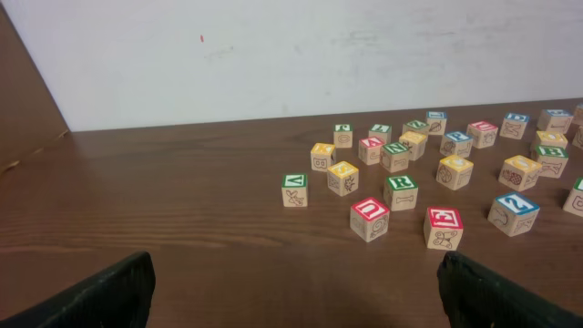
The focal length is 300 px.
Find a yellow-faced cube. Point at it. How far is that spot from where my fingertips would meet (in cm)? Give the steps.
Where the fingertips would meet: pixel (290, 269), depth ≈ 9.5 cm
Yellow-faced cube: pixel (454, 169), depth ≈ 36.3 cm
Ahead = object depth - fingertip depth = 36.3 - 9.5 = 26.8 cm
Right of the fingertips ≈ 19.8 cm
Down from the fingertips ≈ -2.7 cm
Straight-line distance = √(ahead² + right² + down²) = √(26.8² + 19.8² + (-2.7)²) = 33.4 cm
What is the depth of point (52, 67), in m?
0.588
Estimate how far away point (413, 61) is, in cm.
55.9
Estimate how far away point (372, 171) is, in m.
0.427
